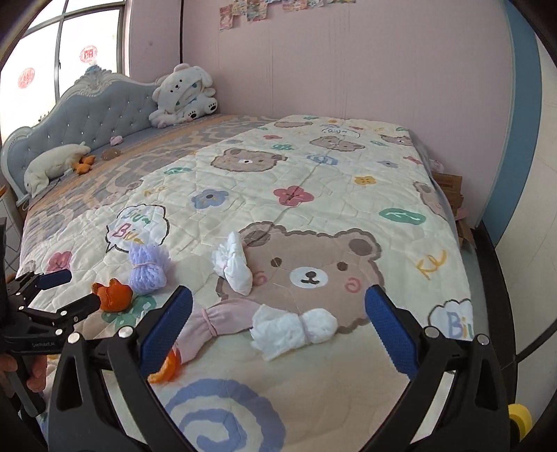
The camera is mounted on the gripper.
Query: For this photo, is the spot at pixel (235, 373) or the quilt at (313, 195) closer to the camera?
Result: Going with the spot at pixel (235, 373).
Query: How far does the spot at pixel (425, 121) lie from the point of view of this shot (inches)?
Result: Around 40.6 in.
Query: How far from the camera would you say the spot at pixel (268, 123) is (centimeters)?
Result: 120.4 cm or so.
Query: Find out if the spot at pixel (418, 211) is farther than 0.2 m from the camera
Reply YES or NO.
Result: YES
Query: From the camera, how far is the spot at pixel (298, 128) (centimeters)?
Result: 106.4 cm or so.
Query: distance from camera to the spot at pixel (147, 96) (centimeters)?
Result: 143.5 cm from the camera.
